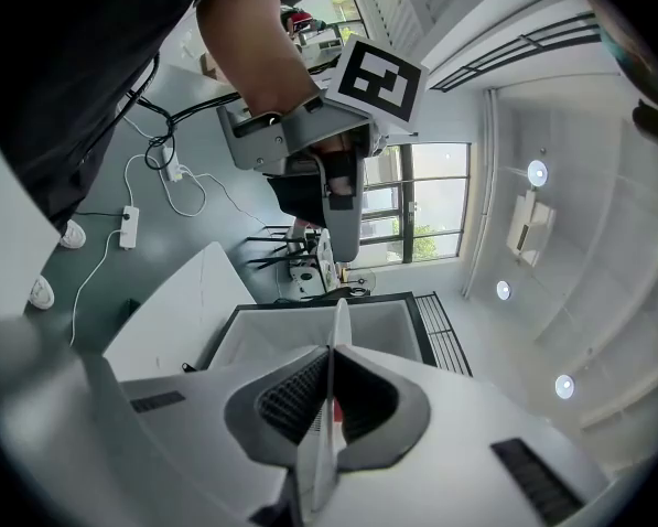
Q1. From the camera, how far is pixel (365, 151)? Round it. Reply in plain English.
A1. Looking through the camera, pixel (365, 151) is about 0.1 m away.

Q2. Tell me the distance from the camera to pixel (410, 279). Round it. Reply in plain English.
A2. From where the picture was taken, pixel (410, 279) is about 4.8 m away.

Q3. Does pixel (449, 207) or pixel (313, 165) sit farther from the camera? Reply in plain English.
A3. In terms of distance to the camera, between pixel (449, 207) and pixel (313, 165) the larger belongs to pixel (449, 207).

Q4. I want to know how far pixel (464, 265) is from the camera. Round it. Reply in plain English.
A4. The camera depth at pixel (464, 265) is 4.3 m.

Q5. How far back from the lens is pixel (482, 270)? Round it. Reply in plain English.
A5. From the lens, pixel (482, 270) is about 3.9 m away.

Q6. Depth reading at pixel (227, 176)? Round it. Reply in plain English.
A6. The distance between the lens and pixel (227, 176) is 1.4 m.

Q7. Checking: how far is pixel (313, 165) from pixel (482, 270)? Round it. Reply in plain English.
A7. Measured point to point, pixel (313, 165) and pixel (482, 270) are 6.0 m apart.

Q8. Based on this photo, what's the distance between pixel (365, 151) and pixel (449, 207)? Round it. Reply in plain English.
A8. distance from pixel (365, 151) to pixel (449, 207) is roughly 5.1 m

